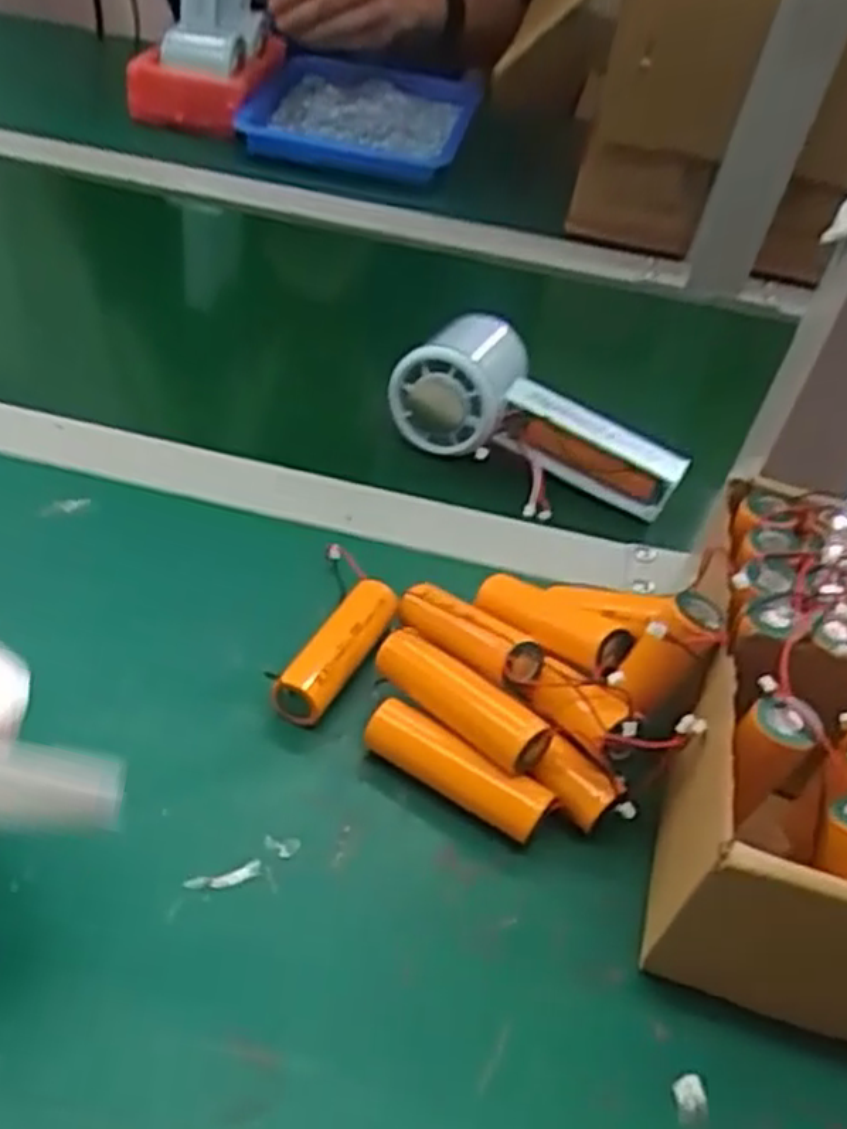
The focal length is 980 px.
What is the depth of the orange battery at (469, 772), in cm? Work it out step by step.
Edge pixels: (370, 715), (540, 822)
True size: about 7.4 cm
Apparent size = sqrt((540 - 370)^2 + (822 - 715)^2) = 201 px
Depth = focal length * true size / apparent size = 980 * 7.4 / 201 = 36.1 cm
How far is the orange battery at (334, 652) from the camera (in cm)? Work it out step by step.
Edge pixels: (385, 584), (283, 719)
True size: about 6.9 cm
Apparent size = sqrt((385 - 283)^2 + (719 - 584)^2) = 169 px
Depth = focal length * true size / apparent size = 980 * 6.9 / 169 = 40.0 cm
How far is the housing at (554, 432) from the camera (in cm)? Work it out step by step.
Edge pixels: (418, 345), (650, 522)
True size: about 15.1 cm
Apparent size = sqrt((650 - 418)^2 + (522 - 345)^2) = 292 px
Depth = focal length * true size / apparent size = 980 * 15.1 / 292 = 50.7 cm
